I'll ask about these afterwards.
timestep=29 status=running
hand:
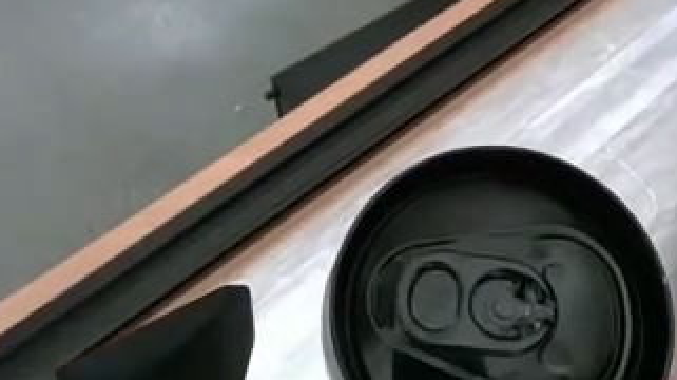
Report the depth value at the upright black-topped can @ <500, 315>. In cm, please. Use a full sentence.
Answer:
The z-distance from the camera to the upright black-topped can @ <500, 315> is 10.2 centimetres.
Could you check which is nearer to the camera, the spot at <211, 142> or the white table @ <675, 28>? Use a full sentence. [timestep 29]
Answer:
Between the spot at <211, 142> and the white table @ <675, 28>, the one that comes first in depth is the white table @ <675, 28>.
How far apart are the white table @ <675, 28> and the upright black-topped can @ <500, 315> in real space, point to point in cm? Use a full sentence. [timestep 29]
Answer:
From the white table @ <675, 28> to the upright black-topped can @ <500, 315> it is 25.8 centimetres.
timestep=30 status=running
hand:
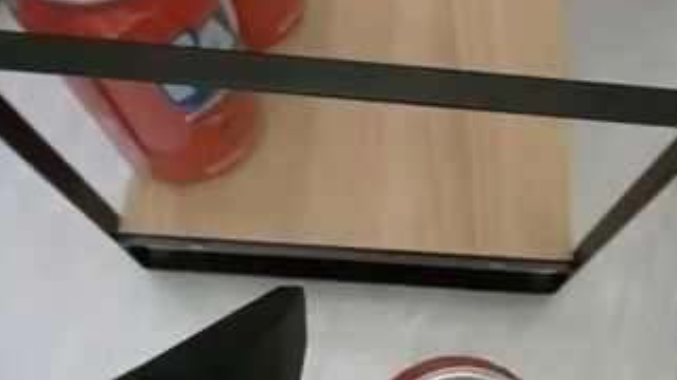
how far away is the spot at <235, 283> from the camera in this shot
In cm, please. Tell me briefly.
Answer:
The camera depth at the spot at <235, 283> is 33.9 centimetres.
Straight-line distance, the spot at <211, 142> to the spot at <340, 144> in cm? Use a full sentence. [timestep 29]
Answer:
distance from the spot at <211, 142> to the spot at <340, 144> is roughly 90.7 centimetres
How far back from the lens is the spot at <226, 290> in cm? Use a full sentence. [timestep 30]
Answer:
The distance from the camera to the spot at <226, 290> is 33.8 centimetres.
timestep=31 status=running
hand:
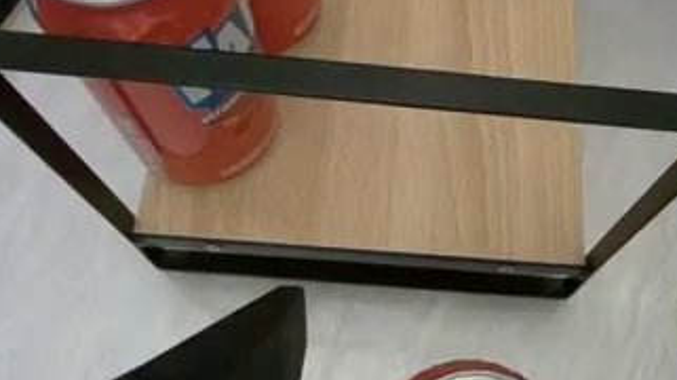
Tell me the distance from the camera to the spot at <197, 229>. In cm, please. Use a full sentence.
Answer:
The camera is separated from the spot at <197, 229> by 30.4 centimetres.
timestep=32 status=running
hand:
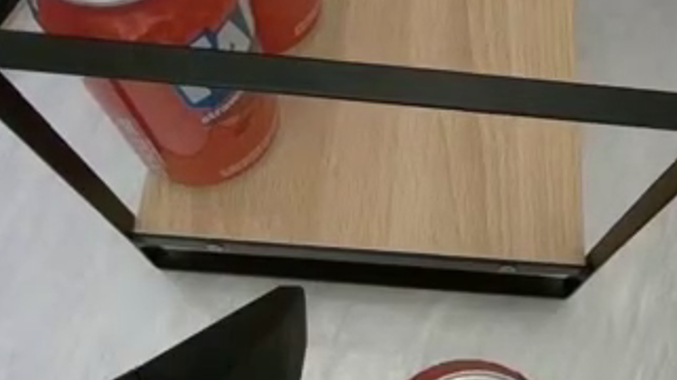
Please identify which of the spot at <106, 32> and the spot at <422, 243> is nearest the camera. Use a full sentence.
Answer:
In the comparison between the spot at <106, 32> and the spot at <422, 243>, the closer to the camera is the spot at <106, 32>.
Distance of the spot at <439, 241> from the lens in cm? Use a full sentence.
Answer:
The spot at <439, 241> appears at a camera distance of 29.6 centimetres.
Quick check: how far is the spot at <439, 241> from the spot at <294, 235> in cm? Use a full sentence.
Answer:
Between the spot at <439, 241> and the spot at <294, 235>, the distance is 6.3 centimetres.
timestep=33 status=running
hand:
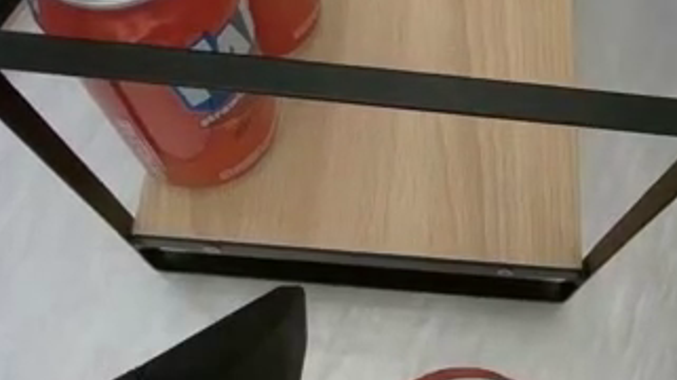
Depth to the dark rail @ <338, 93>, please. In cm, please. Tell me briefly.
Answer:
The dark rail @ <338, 93> sits 17.1 centimetres from the camera.
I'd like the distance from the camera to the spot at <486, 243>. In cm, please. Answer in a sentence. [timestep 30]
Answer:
The camera's distance to the spot at <486, 243> comes out to 29.4 centimetres.
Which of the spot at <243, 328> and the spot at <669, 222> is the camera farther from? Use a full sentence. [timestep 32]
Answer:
From the camera's viewpoint, the farther of the spot at <243, 328> and the spot at <669, 222> is the spot at <669, 222>.
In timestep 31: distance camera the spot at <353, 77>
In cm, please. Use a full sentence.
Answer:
The distance from the camera to the spot at <353, 77> is 17.1 centimetres.
